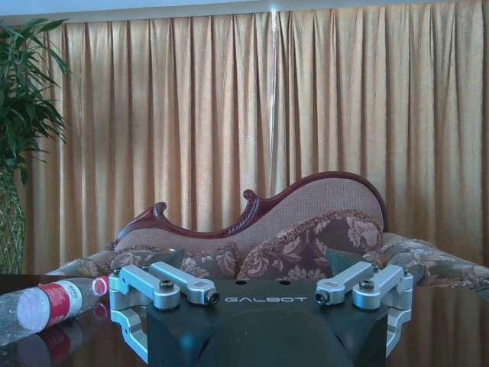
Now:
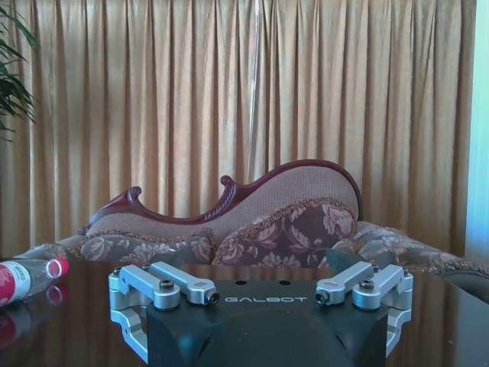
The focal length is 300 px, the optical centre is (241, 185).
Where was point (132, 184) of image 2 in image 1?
[156, 200]
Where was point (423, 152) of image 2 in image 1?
[449, 160]
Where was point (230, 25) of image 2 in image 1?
[248, 43]
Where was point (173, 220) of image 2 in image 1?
[198, 234]
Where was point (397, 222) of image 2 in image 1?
[425, 233]
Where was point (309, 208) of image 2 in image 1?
[333, 220]
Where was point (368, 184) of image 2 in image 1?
[392, 195]
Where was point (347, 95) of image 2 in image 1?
[367, 105]
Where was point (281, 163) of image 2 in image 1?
[302, 175]
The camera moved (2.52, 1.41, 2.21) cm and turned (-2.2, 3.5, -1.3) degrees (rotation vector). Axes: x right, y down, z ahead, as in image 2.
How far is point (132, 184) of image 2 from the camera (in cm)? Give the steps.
In image 1: (156, 200)
Lens distortion: small
Without the rotation = (156, 200) rotated by (2.2, -3.5, 1.3) degrees = (136, 186)
Shift in x = 136 - 132 = 4 px, too small to triangulate
Depth by eye ≈ 239.7 cm
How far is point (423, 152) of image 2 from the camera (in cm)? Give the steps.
In image 1: (449, 160)
Lens distortion: small
Without the rotation = (449, 160) rotated by (2.2, -3.5, 1.3) degrees = (424, 154)
Shift in y = 154 - 152 = 2 px, too small to triangulate
Depth by eye ≈ 233.1 cm
